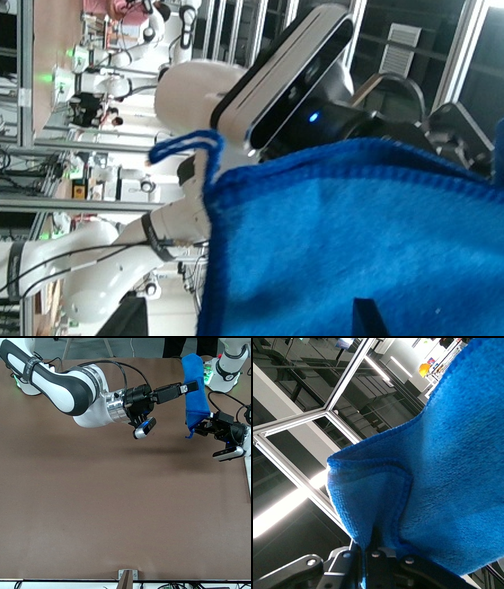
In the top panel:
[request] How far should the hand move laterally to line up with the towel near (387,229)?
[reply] Right 5.2 centimeters
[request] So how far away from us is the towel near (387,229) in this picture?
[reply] Approx. 16.5 centimeters
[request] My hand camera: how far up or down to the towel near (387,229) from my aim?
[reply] Up 3.8 centimeters
